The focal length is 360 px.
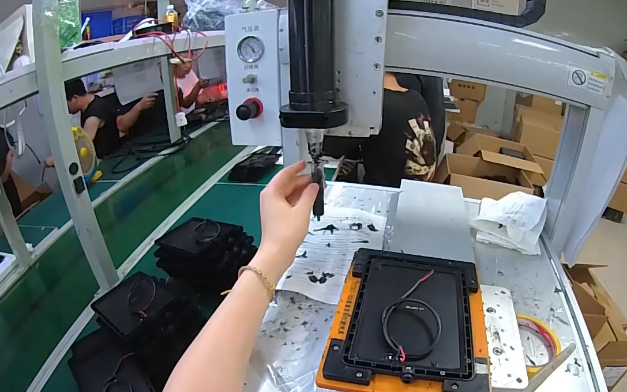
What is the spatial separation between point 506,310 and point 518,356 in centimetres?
6.8

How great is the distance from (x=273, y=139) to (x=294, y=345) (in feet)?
1.168

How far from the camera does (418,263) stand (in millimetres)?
390

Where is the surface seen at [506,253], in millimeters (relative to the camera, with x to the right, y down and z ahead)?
(308, 82, 503)

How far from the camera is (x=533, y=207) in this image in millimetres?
575

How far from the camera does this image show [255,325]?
339 millimetres

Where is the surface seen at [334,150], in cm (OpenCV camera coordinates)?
(7.4, -17.2, 133.0)

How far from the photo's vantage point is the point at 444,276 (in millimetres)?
367

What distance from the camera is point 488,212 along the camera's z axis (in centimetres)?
59.0

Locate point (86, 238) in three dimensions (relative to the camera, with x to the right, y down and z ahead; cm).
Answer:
(-51.2, 6.5, 67.4)

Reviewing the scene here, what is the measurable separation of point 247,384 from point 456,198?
19.09 inches

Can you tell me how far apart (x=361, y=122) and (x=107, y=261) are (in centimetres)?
64.2

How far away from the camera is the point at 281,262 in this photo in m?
0.375

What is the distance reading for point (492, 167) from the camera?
6.697ft

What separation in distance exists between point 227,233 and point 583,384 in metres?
0.636

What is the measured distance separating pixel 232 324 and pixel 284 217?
0.433ft

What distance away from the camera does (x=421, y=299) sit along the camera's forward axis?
334 millimetres

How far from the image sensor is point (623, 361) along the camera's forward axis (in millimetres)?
678
